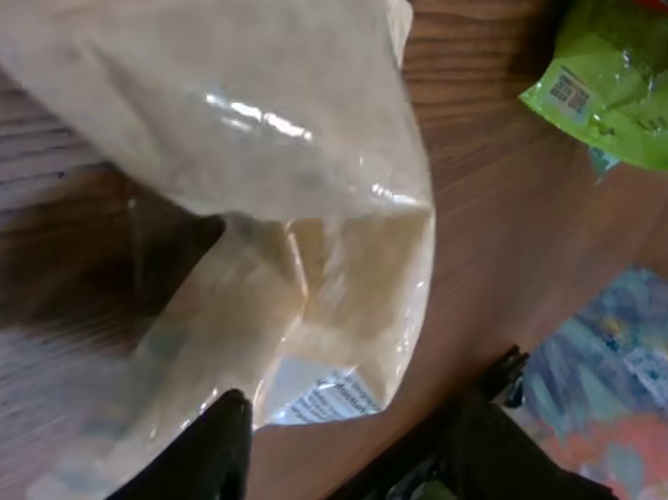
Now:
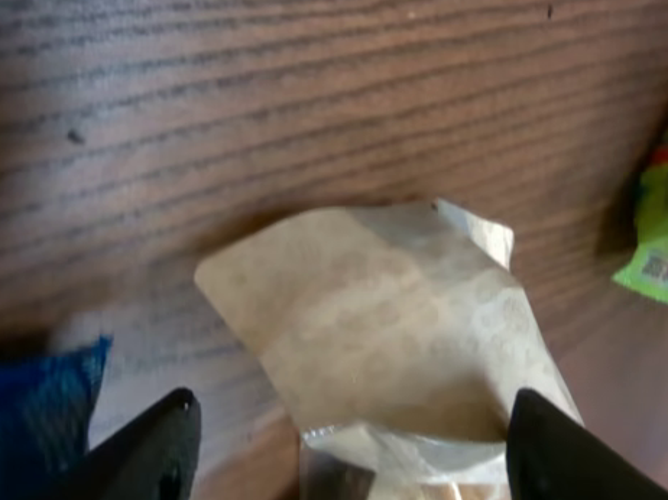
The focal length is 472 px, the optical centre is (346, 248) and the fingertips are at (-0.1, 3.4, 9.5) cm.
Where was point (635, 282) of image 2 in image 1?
[541, 103]
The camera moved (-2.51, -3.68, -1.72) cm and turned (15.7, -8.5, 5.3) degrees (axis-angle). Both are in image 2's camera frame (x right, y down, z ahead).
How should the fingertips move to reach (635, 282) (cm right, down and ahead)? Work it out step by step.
Same point in image 1: (541, 103)
Lens distortion: small
Without the rotation = (541, 103) rotated by (-15.7, 8.5, -5.3) degrees = (607, 211)
Disparity in y = 211 - 282 = -71 px
Pixels from centre = 211 - 248 = -37 px
Depth = (focal length * move down - pixels from centre * move ahead) / disparity = (472 * (-3.68) - (-37) * (-1.72)) / (-71) = (-1736.96 - 63.64) / (-71) = -1800.6 / (-71) = 25.4 cm
Right of the camera ≈ 15.7 cm
Down from the camera ≈ 1.9 cm
Offset = (right, down, depth) - fingertips = (15.7, 1.9, 25.4) - (-0.1, 3.4, 9.5) = (15.8, -1.5, 15.9) cm
Between the fingers? no
